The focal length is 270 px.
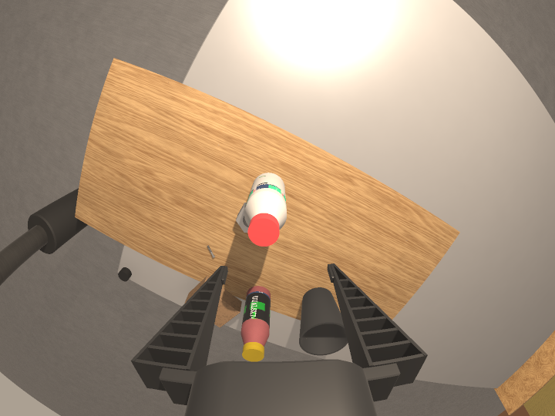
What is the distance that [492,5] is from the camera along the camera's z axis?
0.701 metres

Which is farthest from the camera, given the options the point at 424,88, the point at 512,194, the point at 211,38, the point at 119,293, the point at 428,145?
the point at 119,293

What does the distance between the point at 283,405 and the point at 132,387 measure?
233.7 centimetres

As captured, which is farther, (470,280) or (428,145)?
(470,280)

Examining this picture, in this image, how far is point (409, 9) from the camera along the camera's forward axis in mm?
289

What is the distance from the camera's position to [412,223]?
0.410 meters

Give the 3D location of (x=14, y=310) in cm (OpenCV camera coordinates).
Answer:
(-215.1, 84.1, 138.9)

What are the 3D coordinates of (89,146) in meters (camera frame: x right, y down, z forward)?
(-0.304, -0.099, 0.363)

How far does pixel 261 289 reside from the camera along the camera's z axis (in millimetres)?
445

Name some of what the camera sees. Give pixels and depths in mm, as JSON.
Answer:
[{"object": "cup", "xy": [320, 313], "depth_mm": 380}, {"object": "cap", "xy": [125, 274], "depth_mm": 433}, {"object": "bottle", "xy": [266, 209], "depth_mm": 273}]

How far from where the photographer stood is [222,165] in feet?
1.238

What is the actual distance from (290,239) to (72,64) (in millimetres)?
1174

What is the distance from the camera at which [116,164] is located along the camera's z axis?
37.5 centimetres

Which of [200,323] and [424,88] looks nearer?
[200,323]

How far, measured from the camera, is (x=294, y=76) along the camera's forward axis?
0.333 metres

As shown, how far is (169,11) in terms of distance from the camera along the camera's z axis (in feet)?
2.536

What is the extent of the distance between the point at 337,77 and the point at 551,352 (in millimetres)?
1196

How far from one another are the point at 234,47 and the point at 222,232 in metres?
0.270
